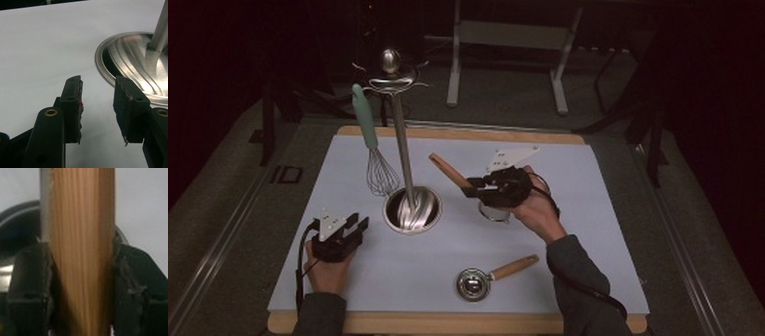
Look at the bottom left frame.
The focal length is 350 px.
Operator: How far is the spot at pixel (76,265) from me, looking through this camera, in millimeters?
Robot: Approximately 97 millimeters
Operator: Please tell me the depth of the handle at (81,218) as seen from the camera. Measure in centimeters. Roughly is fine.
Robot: Approximately 10 centimeters
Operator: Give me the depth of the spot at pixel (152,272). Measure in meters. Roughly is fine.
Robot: Approximately 0.09 meters
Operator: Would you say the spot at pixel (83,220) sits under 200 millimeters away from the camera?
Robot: Yes
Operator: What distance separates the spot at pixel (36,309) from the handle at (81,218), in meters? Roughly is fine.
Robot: Approximately 0.03 meters
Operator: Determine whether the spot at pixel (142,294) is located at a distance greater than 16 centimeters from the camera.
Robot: No
